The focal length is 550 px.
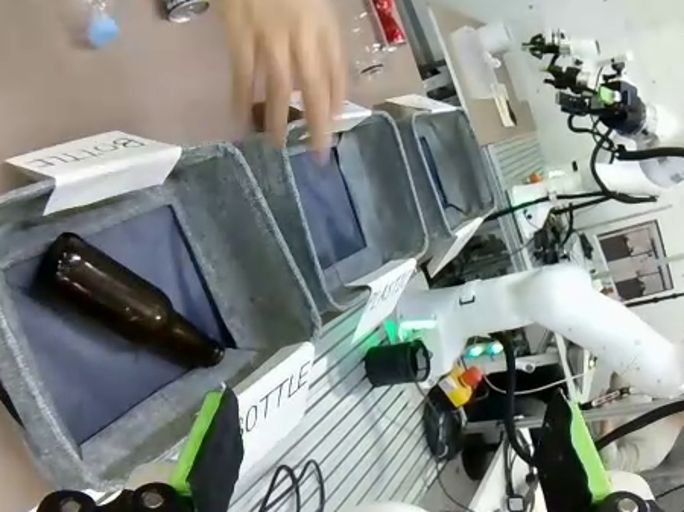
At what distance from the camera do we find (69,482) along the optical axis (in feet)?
1.128

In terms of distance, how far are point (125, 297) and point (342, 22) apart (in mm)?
723

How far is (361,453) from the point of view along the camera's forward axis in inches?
37.82

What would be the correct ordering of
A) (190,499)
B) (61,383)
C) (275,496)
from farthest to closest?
(275,496)
(61,383)
(190,499)

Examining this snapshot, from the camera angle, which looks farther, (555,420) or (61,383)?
(61,383)

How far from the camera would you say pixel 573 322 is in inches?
36.73

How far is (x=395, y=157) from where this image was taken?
32.36 inches

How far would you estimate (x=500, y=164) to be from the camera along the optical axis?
2.135 m

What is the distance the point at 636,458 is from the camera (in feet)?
8.204

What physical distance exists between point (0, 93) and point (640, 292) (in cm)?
315.7

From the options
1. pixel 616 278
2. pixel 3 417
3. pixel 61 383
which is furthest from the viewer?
pixel 616 278

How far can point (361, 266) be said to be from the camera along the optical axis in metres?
0.811

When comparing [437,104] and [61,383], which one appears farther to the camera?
[437,104]

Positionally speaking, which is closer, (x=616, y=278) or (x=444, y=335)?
(x=444, y=335)

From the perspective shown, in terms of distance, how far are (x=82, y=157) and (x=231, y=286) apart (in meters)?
0.216

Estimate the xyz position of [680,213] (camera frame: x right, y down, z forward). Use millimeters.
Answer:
(2036, -274, 2894)

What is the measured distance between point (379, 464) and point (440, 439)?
0.238 meters

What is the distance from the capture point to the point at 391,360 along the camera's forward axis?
1032mm

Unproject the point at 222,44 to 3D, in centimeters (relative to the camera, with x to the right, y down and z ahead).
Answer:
(-15.8, -28.2, 68.7)

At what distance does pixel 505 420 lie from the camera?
1243 mm

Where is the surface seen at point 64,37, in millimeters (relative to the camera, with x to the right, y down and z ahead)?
(-285, -228, 489)

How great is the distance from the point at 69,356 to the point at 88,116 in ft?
0.783

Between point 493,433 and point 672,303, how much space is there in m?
2.428
